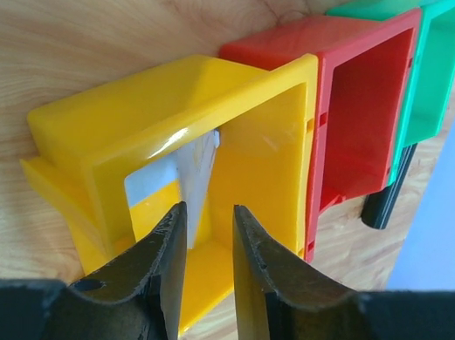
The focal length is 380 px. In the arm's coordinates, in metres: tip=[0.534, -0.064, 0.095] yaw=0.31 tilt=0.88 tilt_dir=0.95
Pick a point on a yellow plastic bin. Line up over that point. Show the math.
Yellow plastic bin: pixel (112, 128)
Where the gripper would land: (103, 155)
Error right in the image ≈ -0.023 m (measured in the arm's xy plane; from this camera angle, the point appears right of the landing spot)
Error up in the image ≈ 0.033 m
Image right, in the arm's axes = (cos(yaw), sin(yaw)) = (cos(0.31), sin(0.31)) = (0.952, 0.305)
Image up, in the arm's axes = (-sin(yaw), cos(yaw)) = (-0.305, 0.952)
Move = error right × image right + error up × image up = -0.023 × (0.952, 0.305) + 0.033 × (-0.305, 0.952) = (-0.032, 0.024) m
Target = tip + move = (0.534, -0.064) + (-0.032, 0.024) = (0.502, -0.040) m
Distance to move = √((-0.032)² + 0.024²) = 0.040 m
Already lined up (within 0.02 m)? 0.040 ≥ 0.02, so no
